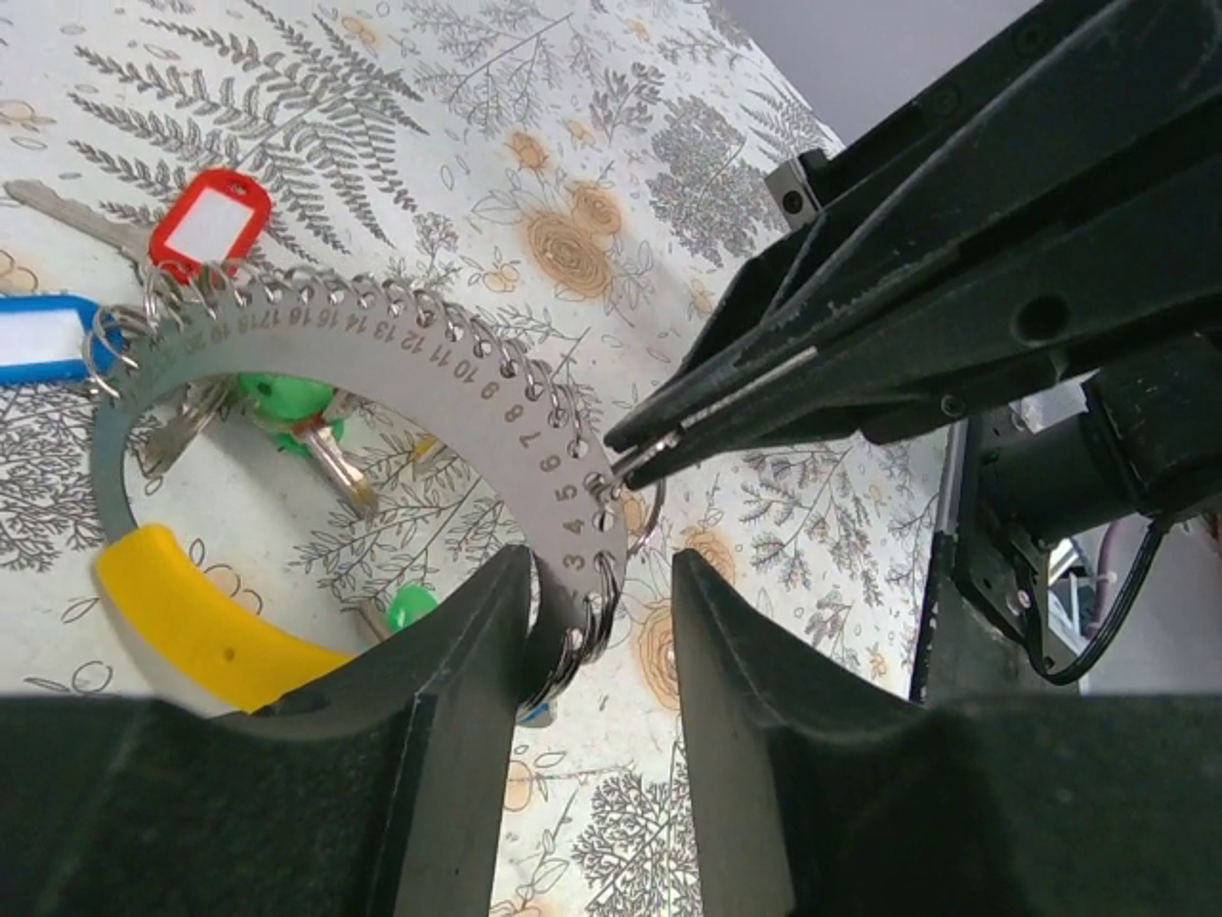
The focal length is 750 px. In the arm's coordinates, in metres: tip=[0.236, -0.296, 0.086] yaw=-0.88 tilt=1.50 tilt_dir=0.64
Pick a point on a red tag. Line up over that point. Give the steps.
Red tag: at (214, 224)
Where the gripper would land: (596, 561)
Offset right in the image ≈ -0.090 m
Offset up in the image ≈ 0.111 m
Image right, in the arm's axes = (cos(yaw), sin(yaw)) = (cos(-0.88), sin(-0.88)) = (0.637, -0.771)
Image up, in the arm's axes = (-sin(yaw), cos(yaw)) = (0.771, 0.637)
Move = offset right × image right + offset up × image up = -0.090 × (0.637, -0.771) + 0.111 × (0.771, 0.637) = (0.028, 0.140) m
Goal = tip + move = (0.236, -0.296) + (0.028, 0.140) = (0.264, -0.156) m
Distance to move = √(0.028² + 0.140²) = 0.143 m
Lined up before the move (within 0.02 m)? 0.143 ≥ 0.02, so no
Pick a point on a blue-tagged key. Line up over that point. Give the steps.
Blue-tagged key: at (44, 329)
Where the gripper would land: (596, 561)
Offset right in the image ≈ -0.111 m
Offset up in the image ≈ 0.057 m
Image right, in the arm's axes = (cos(yaw), sin(yaw)) = (cos(-0.88), sin(-0.88)) = (0.637, -0.771)
Image up, in the arm's axes = (-sin(yaw), cos(yaw)) = (0.771, 0.637)
Move = offset right × image right + offset up × image up = -0.111 × (0.637, -0.771) + 0.057 × (0.771, 0.637) = (-0.027, 0.122) m
Goal = tip + move = (0.236, -0.296) + (-0.027, 0.122) = (0.209, -0.174) m
Distance to move = √((-0.027)² + 0.122²) = 0.125 m
Lined up before the move (within 0.02 m)? 0.125 ≥ 0.02, so no
